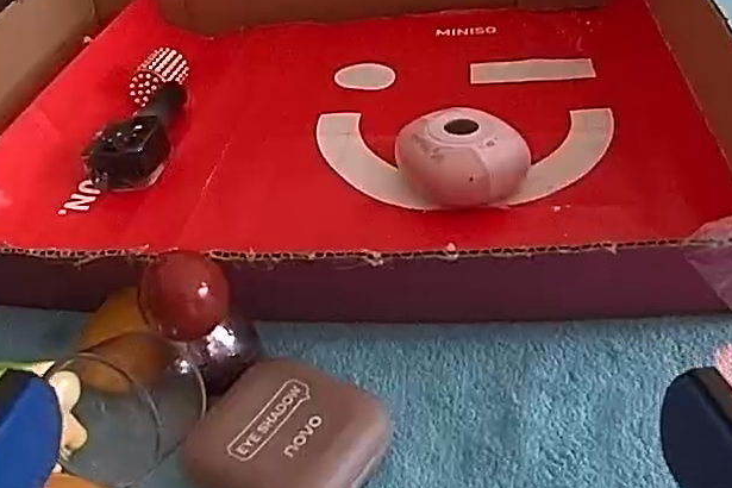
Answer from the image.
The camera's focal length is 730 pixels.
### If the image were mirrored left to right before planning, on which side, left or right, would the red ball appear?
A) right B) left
A

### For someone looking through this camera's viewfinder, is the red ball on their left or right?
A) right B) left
B

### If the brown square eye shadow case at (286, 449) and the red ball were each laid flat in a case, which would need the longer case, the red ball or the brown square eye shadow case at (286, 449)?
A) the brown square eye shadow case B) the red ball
A

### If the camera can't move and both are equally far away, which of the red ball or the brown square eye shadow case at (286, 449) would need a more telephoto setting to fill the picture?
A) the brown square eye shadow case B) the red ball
B

